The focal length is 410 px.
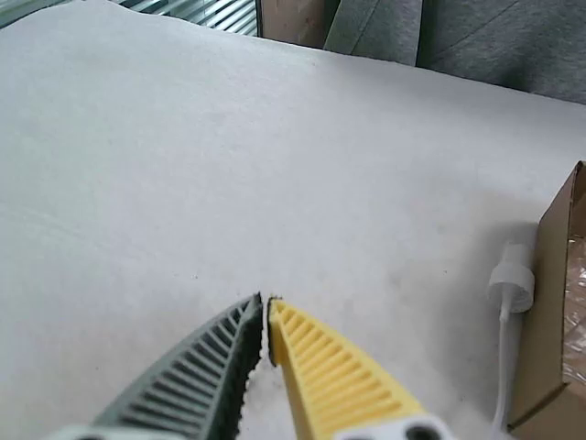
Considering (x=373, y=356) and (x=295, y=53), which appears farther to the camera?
(x=295, y=53)

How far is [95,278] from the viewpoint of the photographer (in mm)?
241

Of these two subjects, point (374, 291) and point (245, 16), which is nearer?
point (374, 291)

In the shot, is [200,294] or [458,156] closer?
[200,294]

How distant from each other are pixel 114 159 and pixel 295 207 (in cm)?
14.8

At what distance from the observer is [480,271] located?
25.1 centimetres

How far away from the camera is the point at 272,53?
0.450 meters

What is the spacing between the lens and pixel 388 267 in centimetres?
25.0

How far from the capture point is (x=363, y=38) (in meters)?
0.475

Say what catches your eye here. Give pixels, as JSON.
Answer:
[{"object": "box wall", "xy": [555, 302]}]

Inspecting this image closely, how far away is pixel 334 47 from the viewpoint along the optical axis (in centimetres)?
50.9

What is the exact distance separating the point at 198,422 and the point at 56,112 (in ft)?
1.193

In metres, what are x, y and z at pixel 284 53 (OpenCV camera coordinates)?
(-0.011, -0.182, 0.450)

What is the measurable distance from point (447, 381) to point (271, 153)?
20.5 cm

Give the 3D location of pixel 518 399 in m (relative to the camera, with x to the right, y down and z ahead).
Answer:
(0.107, 0.085, 0.198)

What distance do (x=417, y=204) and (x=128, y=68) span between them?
0.320 meters

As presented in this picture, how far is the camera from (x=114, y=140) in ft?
1.102

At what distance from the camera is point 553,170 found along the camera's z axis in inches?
12.55
